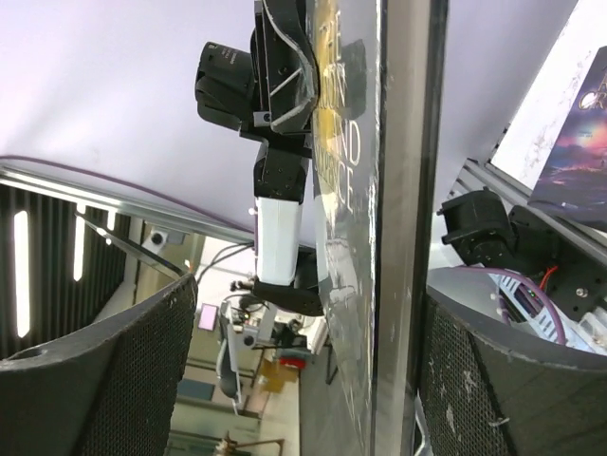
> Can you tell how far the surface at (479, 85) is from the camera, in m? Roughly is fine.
Seen from the camera, the surface at (479, 85) lies at a depth of 0.70 meters.
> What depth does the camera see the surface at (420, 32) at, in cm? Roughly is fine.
The camera is separated from the surface at (420, 32) by 8 centimeters.
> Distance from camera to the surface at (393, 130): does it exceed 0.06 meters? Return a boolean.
True
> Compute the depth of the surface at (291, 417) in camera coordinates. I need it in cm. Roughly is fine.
The surface at (291, 417) lies at roughly 489 centimeters from the camera.
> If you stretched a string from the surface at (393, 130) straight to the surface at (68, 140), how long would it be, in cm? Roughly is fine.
The actual distance between the surface at (393, 130) and the surface at (68, 140) is close to 82 centimeters.
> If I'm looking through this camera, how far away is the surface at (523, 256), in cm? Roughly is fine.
From the viewpoint of this photo, the surface at (523, 256) is 46 centimeters away.
